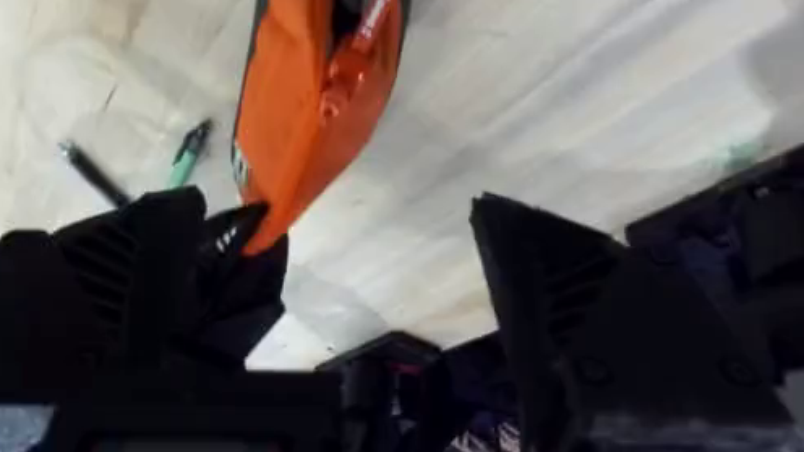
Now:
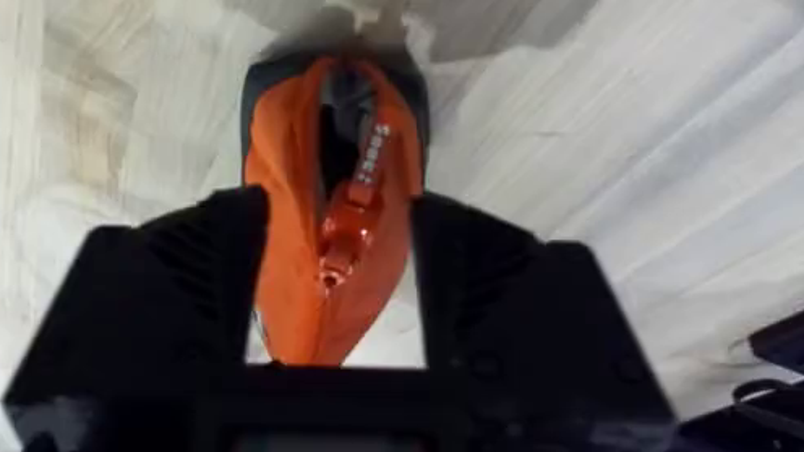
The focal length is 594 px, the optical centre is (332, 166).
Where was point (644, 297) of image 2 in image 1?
[552, 186]
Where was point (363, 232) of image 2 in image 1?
[359, 75]
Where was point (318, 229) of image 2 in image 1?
[325, 70]
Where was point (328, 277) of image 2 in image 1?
[327, 109]
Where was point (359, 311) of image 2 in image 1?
[341, 148]
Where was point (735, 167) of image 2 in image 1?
[633, 77]
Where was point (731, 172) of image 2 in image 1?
[630, 81]
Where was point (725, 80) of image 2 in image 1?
[635, 2]
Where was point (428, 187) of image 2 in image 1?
[400, 69]
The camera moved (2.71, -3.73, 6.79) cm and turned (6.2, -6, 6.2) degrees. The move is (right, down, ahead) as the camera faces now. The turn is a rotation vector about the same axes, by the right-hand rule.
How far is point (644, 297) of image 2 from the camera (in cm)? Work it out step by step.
Match in image 1: (552, 186)
Lens distortion: small
With the camera's turn undone = (552, 186) rotated by (-6.2, 6, -6.2) degrees = (632, 224)
Disparity in y = 224 - 297 = -73 px
Pixels from centre = 224 - 166 = 58 px
Depth = (focal length * move down - pixels from centre * move ahead) / disparity = (594 * (-3.73) - 58 * 6.79) / (-73) = (-2215.62 - 393.82) / (-73) = -2609.44 / (-73) = 35.7 cm
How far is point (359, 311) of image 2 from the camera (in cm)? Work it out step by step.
Match in image 1: (341, 148)
Lens distortion: small
With the camera's turn undone = (341, 148) rotated by (-6.2, 6, -6.2) degrees = (405, 208)
Disparity in y = 208 - 311 = -103 px
Pixels from centre = 208 - 166 = 42 px
Depth = (focal length * move down - pixels from centre * move ahead) / disparity = (594 * (-3.73) - 42 * 6.79) / (-103) = (-2215.62 - 285.18) / (-103) = -2500.8 / (-103) = 24.3 cm
